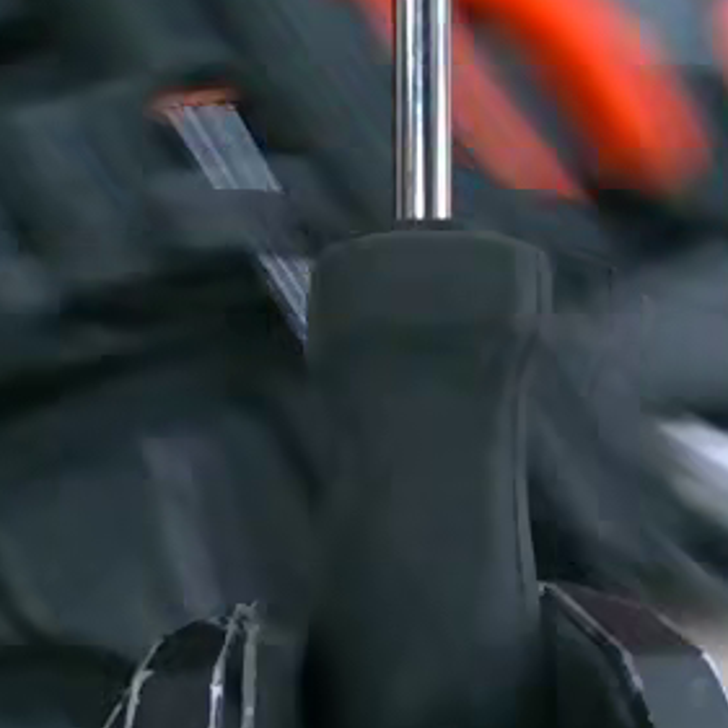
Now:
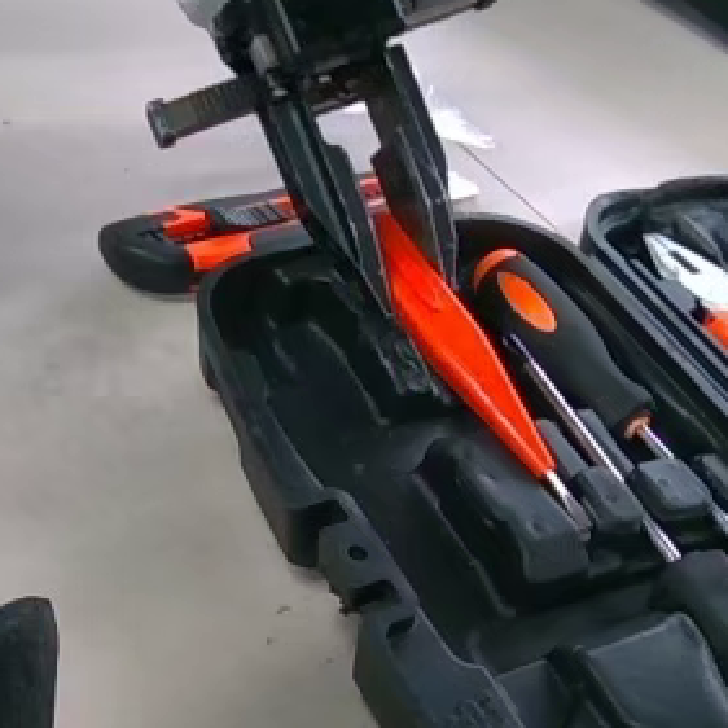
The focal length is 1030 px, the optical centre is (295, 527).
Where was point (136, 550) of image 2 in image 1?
out of view
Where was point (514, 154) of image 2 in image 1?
out of view
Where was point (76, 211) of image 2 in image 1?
out of view
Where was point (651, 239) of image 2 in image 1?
out of view
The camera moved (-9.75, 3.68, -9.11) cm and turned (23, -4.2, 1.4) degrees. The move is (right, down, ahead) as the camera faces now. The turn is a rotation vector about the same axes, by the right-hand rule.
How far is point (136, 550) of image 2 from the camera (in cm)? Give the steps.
Same point in image 1: out of view, so can't triangulate
Depth: about 27.7 cm
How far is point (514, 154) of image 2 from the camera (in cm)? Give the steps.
Same point in image 1: out of view, so can't triangulate
Depth: about 43.1 cm
